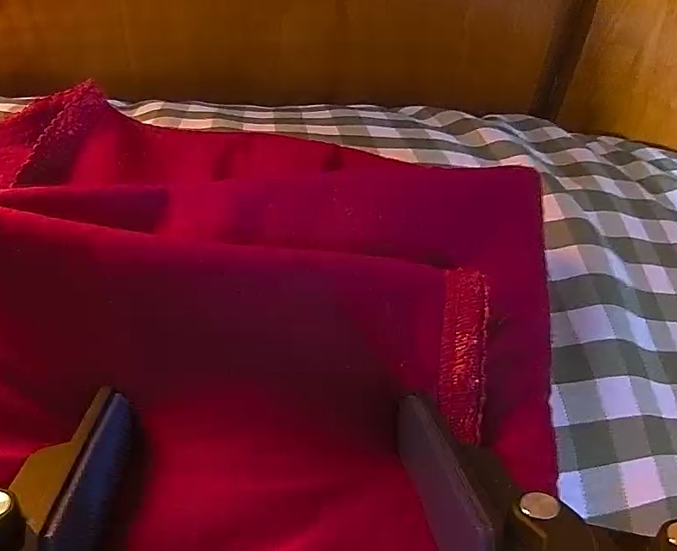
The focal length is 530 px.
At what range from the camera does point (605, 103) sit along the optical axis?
0.329 meters

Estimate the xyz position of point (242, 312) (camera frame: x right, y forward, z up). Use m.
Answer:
(-0.019, 0.105, -0.007)

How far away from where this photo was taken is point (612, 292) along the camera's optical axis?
183 millimetres

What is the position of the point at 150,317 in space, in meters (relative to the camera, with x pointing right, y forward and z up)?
(-0.037, 0.101, -0.008)

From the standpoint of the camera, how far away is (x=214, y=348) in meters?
0.102

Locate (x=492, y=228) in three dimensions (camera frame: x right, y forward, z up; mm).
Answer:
(43, 143, 13)

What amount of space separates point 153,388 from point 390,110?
228mm

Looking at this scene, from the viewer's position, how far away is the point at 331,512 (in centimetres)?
9.1

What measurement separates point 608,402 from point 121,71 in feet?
0.987

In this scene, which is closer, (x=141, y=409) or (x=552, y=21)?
(x=141, y=409)

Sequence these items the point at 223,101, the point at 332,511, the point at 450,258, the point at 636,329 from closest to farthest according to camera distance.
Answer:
the point at 332,511
the point at 450,258
the point at 636,329
the point at 223,101

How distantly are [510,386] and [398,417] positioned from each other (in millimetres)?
33

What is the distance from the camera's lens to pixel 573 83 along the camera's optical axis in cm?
31.8

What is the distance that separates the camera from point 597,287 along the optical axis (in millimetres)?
182

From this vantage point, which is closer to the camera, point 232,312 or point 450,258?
point 232,312

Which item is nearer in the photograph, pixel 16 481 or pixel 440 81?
pixel 16 481

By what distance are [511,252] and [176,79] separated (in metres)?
0.237

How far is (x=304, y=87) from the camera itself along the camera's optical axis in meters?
0.306

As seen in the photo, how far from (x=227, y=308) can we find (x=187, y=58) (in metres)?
0.235

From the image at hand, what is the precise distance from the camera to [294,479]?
94 millimetres

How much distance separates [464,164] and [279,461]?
6.55 inches

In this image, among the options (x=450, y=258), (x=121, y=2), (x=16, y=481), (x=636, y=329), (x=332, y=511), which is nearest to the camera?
(x=16, y=481)

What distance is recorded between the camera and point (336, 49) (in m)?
0.292
